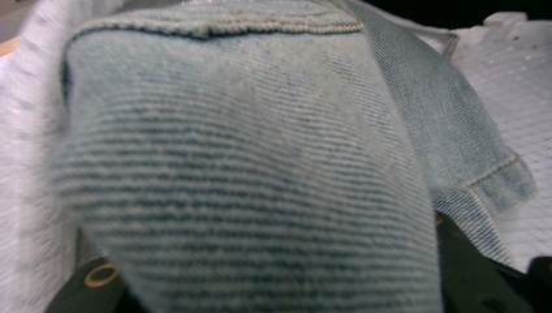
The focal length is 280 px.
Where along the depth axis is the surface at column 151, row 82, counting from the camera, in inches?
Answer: About 2.4 in
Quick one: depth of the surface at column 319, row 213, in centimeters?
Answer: About 6.0 cm
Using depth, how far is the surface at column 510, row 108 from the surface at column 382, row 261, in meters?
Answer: About 0.236 m
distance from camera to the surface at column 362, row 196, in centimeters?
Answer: About 6.5 cm
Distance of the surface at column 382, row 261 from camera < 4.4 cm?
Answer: No
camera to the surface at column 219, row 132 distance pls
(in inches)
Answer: About 2.4 in
